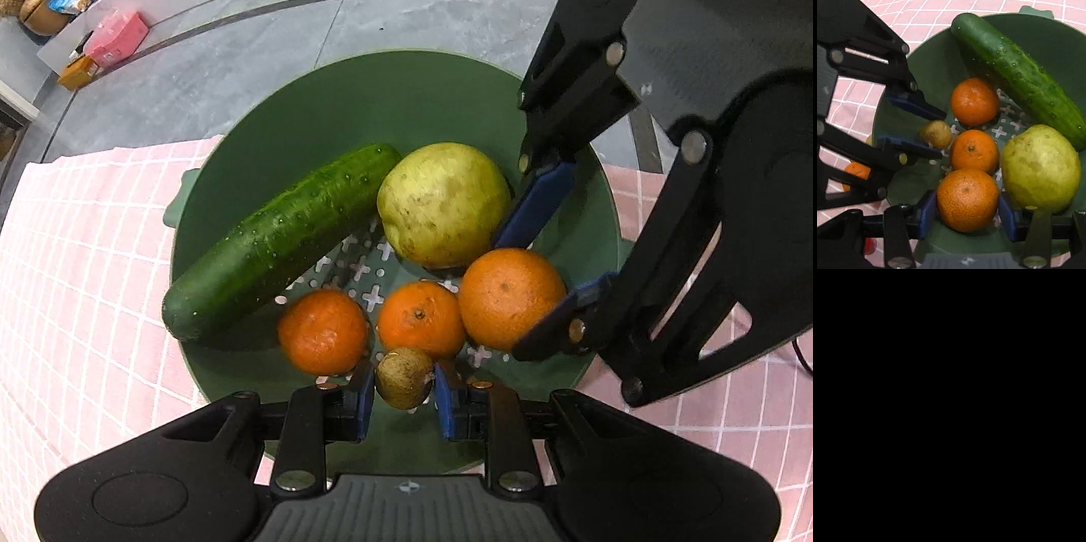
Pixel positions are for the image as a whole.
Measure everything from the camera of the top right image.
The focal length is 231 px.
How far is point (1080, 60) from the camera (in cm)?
17.2
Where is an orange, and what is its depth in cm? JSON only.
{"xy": [968, 200], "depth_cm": 13.7}
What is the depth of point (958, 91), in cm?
21.7
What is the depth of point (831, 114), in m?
0.304
